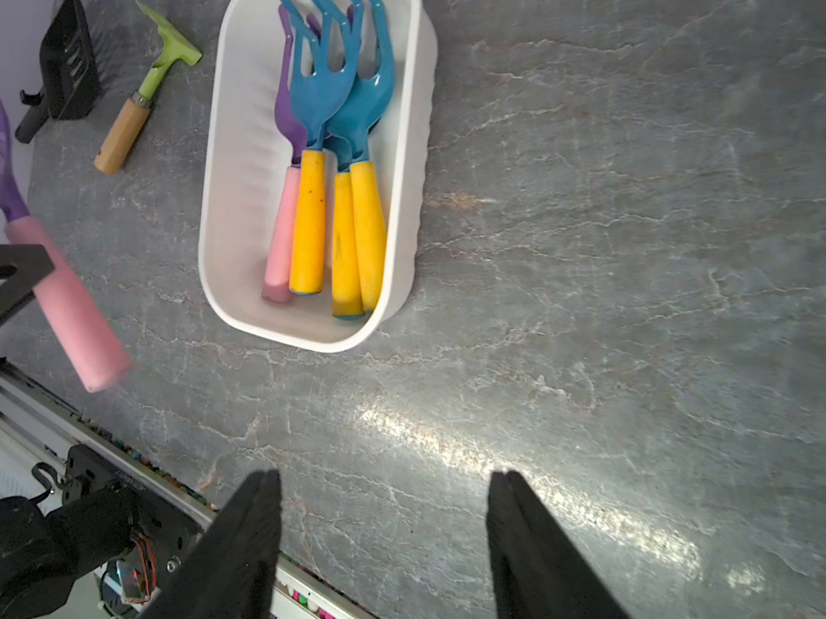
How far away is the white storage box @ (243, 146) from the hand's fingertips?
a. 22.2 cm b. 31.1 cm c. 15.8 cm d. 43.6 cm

b

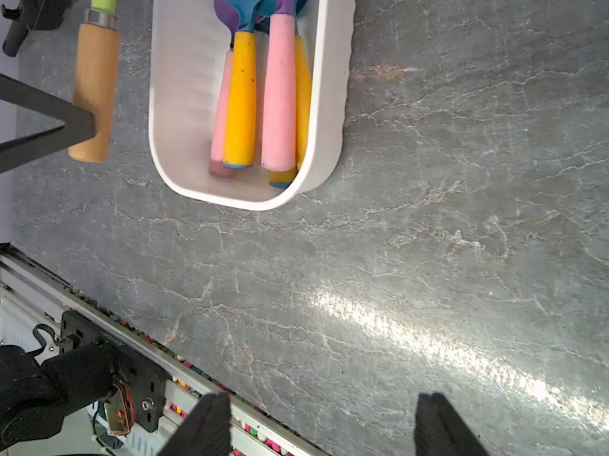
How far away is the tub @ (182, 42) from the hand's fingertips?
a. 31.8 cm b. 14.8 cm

a

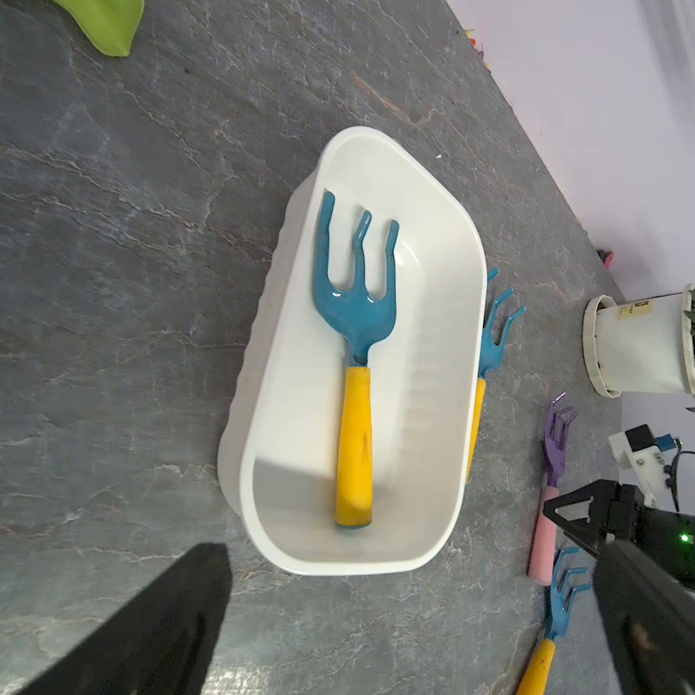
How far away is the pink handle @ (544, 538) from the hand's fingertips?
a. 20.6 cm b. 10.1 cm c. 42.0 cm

c

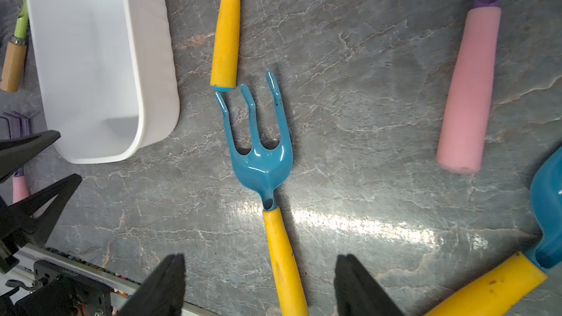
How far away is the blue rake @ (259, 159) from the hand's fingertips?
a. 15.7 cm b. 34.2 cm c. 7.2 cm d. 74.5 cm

a

